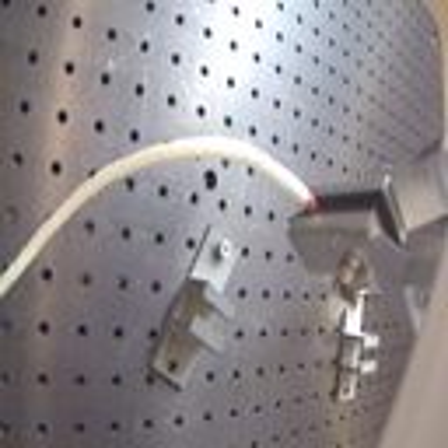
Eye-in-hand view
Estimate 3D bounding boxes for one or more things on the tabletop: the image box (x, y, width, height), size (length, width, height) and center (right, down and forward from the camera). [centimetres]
- metal bracket: [154, 228, 84, 160]; [8.7, 3.1, 2.8]; [-1.4, 4.5, 25.0] cm

